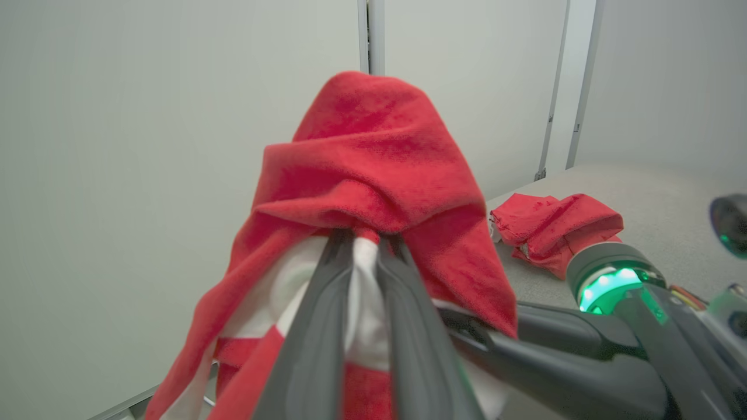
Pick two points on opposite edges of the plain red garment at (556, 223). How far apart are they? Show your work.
True span ≈ 14.7 cm
Edge pixels: (512, 254), (594, 199)
Apparent span = √((594 − 512)² + (254 − 199)²) = 99 px
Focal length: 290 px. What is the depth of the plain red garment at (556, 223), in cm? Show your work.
Depth = focal length × true span / apparent span = 290 × 14.7 / 99 = 43.1 cm
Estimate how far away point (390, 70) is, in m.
0.749
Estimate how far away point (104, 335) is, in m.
0.523
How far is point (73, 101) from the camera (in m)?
0.414
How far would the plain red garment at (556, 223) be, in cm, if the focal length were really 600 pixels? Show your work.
Depth = focal length × true span / apparent span = 600 × 14.7 / 99 = 89.1 cm
